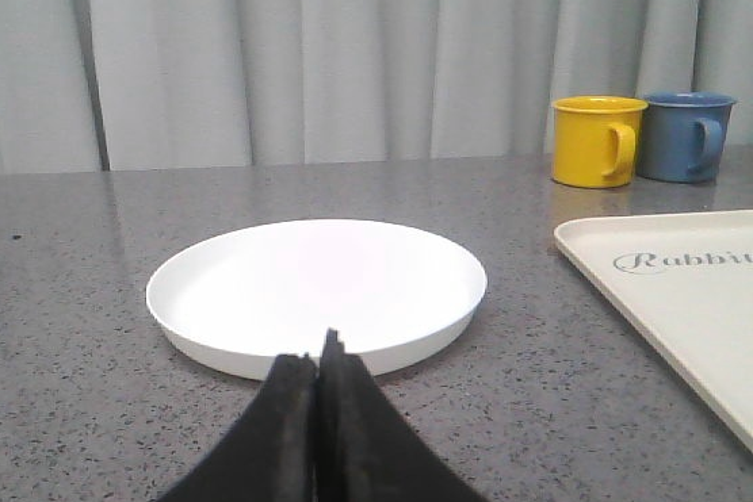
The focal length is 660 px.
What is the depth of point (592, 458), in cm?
24.5
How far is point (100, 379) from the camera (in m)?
0.31
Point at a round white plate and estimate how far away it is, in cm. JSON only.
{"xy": [316, 282], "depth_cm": 40.7}
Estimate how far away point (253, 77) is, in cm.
68.3
